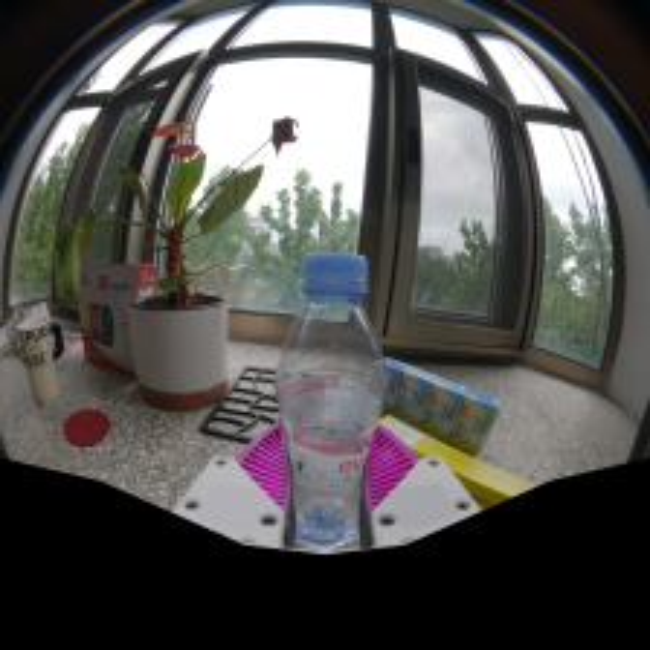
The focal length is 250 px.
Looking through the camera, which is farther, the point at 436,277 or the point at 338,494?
the point at 436,277

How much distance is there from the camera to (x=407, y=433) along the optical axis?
0.829 ft

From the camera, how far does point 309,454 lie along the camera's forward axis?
0.327ft

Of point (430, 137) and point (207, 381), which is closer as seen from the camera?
point (207, 381)

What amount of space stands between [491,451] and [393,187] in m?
0.604

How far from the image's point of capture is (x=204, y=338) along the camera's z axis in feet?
1.059

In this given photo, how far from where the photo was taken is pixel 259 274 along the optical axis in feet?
2.291

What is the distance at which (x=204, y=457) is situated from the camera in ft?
0.781

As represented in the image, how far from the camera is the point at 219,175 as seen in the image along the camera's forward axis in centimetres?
61.2

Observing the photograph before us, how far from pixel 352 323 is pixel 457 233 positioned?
2.383 ft

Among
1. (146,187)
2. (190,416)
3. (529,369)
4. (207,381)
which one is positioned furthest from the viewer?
(529,369)

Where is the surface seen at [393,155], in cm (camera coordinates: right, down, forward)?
(17.6, -44.0, 53.6)

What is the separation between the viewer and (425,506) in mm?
65

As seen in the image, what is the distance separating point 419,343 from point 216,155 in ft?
2.694

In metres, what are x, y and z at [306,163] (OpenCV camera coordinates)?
(-0.056, -0.463, 0.628)

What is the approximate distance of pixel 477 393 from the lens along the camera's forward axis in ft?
0.949

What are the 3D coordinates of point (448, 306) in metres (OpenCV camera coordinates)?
(0.373, -0.055, 0.709)

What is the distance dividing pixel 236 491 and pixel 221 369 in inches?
12.86

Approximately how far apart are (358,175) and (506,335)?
0.677 metres

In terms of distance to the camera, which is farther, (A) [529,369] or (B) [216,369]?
(A) [529,369]

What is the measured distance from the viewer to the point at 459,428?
28.2 centimetres

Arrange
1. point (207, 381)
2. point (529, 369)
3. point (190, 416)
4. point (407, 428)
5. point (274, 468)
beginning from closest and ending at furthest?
1. point (274, 468)
2. point (407, 428)
3. point (190, 416)
4. point (207, 381)
5. point (529, 369)

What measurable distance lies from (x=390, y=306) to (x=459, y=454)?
1.459 feet
